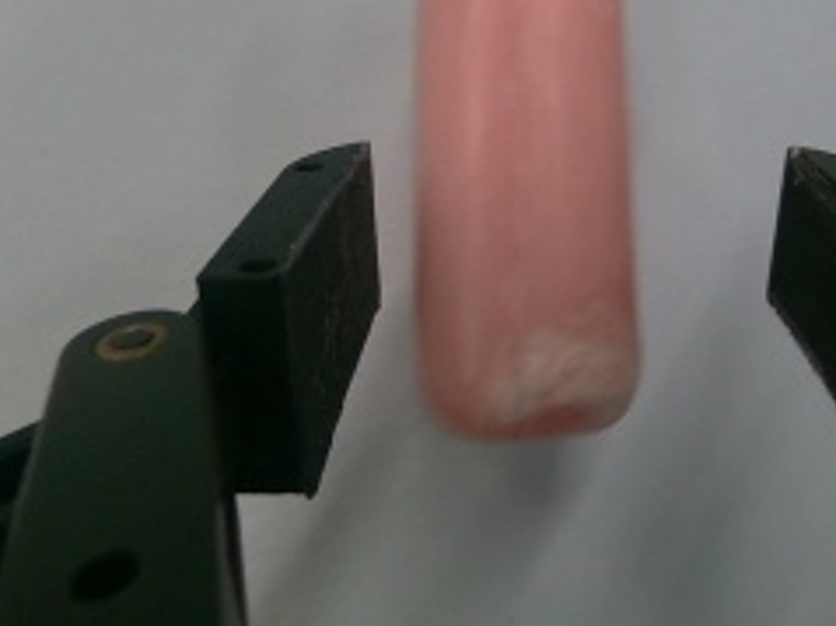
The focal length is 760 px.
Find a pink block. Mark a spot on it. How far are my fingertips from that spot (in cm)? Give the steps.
Where the fingertips would meet: pixel (562, 187), depth ≈ 10.8 cm
Pink block: pixel (526, 278), depth ≈ 9.4 cm
Forward = object depth - fingertip depth = 9.4 - 10.8 = -1.4 cm
Right of the fingertips ≈ -0.5 cm
Down from the fingertips ≈ 1.2 cm
Total distance = √(forward² + right² + down²) = √((-1.4)² + (-0.5)² + 1.2²) = 1.9 cm
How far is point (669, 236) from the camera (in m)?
0.15
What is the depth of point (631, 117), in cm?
15.8
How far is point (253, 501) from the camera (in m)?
0.13
